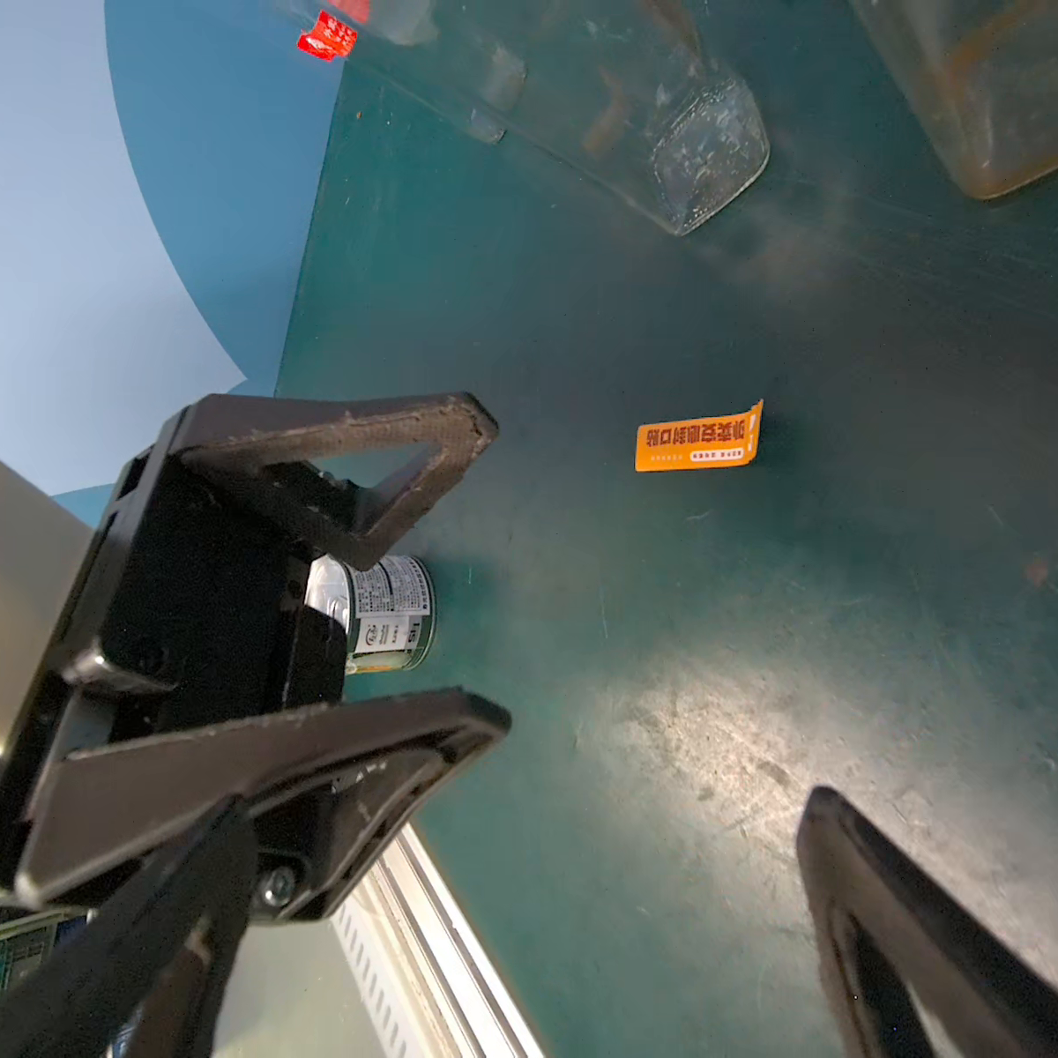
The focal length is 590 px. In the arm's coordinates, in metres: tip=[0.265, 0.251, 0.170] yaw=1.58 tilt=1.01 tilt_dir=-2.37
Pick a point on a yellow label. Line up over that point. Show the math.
Yellow label: pixel (697, 443)
Going straight down, the gripper lands at: (870, 726)
Gap right in the image ≈ -0.056 m
Gap up in the image ≈ 0.105 m
Image right, in the arm's axes = (cos(yaw), sin(yaw)) = (cos(1.58), sin(1.58)) = (-0.009, 1.000)
Image up, in the arm's axes = (-sin(yaw), cos(yaw)) = (-1.000, -0.009)
Move = gap right × image right + gap up × image up = -0.056 × (-0.009, 1.000) + 0.105 × (-1.000, -0.009) = (-0.104, -0.057) m
New position = tip + move = (0.265, 0.251) + (-0.104, -0.057) = (0.161, 0.194) m
Distance to move = √((-0.104)² + (-0.057)²) = 0.119 m
Lined up before moving (within 0.02 m)? 0.119 ≥ 0.02, so no
